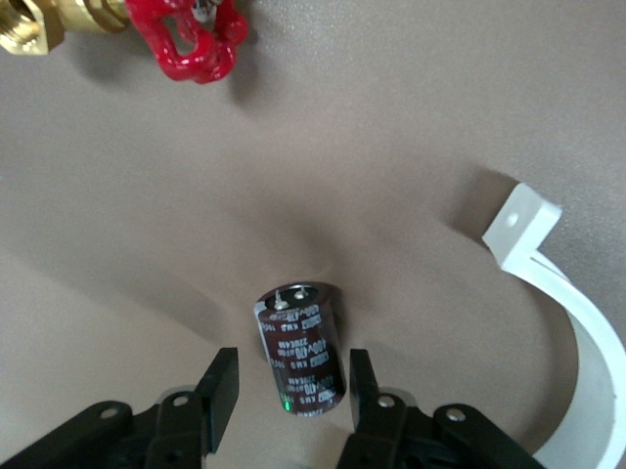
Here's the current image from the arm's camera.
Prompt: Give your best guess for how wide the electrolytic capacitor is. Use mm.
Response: About 29 mm across.

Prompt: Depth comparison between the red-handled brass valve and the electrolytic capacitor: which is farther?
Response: The electrolytic capacitor is the farther one.

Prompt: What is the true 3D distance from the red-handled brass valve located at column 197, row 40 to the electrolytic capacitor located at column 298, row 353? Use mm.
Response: The distance is about 108 mm.

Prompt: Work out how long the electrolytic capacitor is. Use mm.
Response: It's about 53 mm long.

